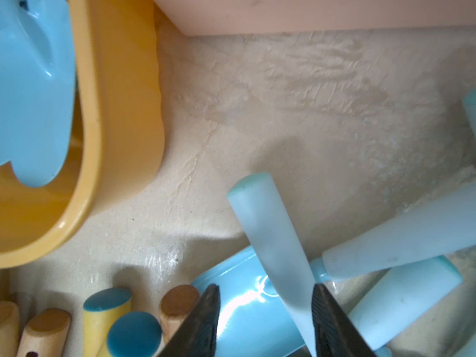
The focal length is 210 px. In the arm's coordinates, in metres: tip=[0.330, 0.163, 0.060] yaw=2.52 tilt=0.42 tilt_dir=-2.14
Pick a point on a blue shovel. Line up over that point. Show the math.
Blue shovel: at (270, 231)
Going straight down, the gripper lands at: (267, 284)
Gap right in the image: about 0.002 m
Gap up in the image: about 0.027 m
Image right, in the arm's axes = (cos(yaw), sin(yaw)) = (cos(2.52), sin(2.52)) = (-0.813, 0.582)
Image up, in the arm's axes = (-sin(yaw), cos(yaw)) = (-0.582, -0.813)
Move = gap right * image right + gap up * image up = 0.002 * (-0.813, 0.582) + 0.027 * (-0.582, -0.813) = (-0.017, -0.021) m
Goal = tip + move = (0.330, 0.163) + (-0.017, -0.021) = (0.313, 0.142) m
Distance to move = sqrt((-0.017)^2 + (-0.021)^2) = 0.027 m
Lined up already (within 0.02 m)? 0.027 >= 0.02, so no
